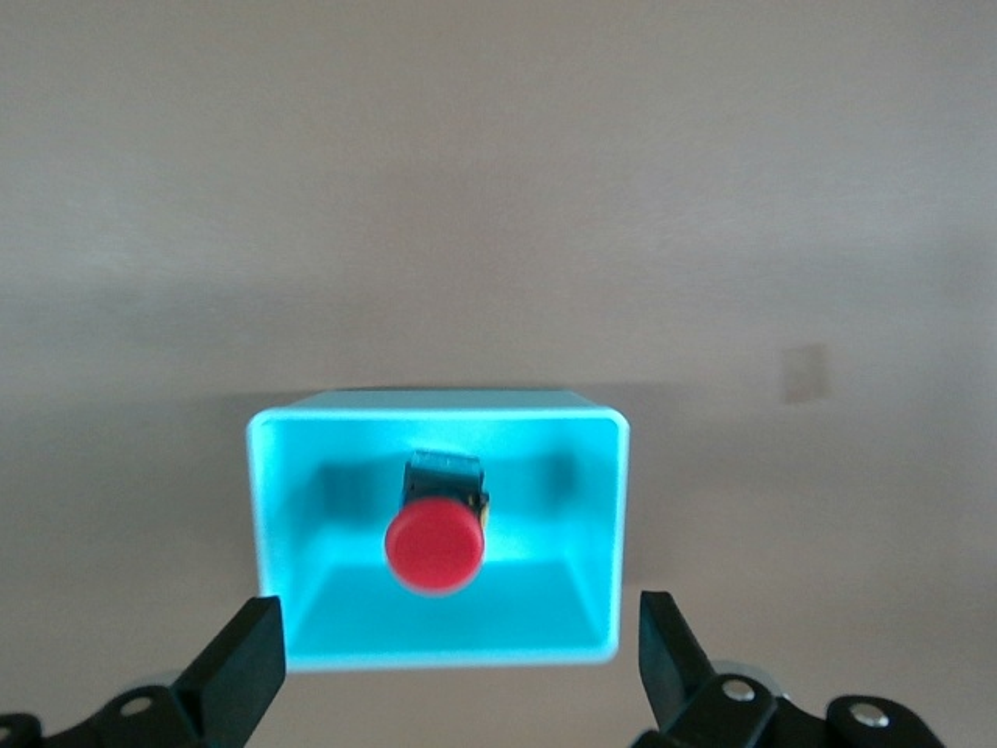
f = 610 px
(1) do i go right to grab the cyan box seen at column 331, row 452? (Y/N)
Solution: N
(2) The red cap sits on which side of the fingers, left or right?
Solution: left
(3) Still short of the red cap after the jaws advance 2 inches straight ahead? (Y/N)
Solution: Y
(4) How far in front of the tool tip does the cyan box sit along the tool axis, ignoring sideways offset in inches?
Solution: 5.6 inches
